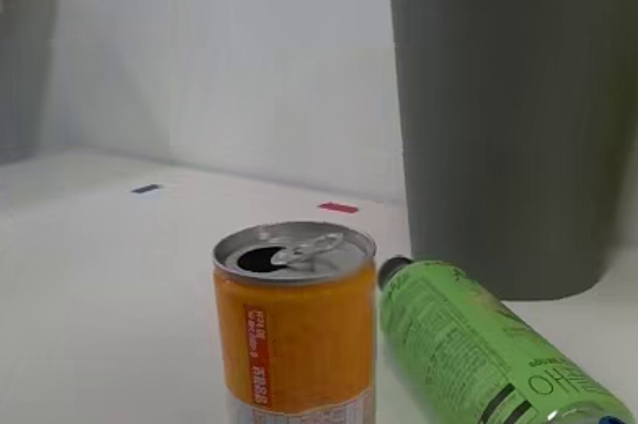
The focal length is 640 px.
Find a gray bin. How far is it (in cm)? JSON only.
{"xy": [518, 123], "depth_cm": 41.9}
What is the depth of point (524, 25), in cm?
38.9
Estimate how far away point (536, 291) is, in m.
0.471
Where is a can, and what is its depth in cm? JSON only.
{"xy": [297, 326], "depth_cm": 18.7}
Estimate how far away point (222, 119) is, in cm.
80.4
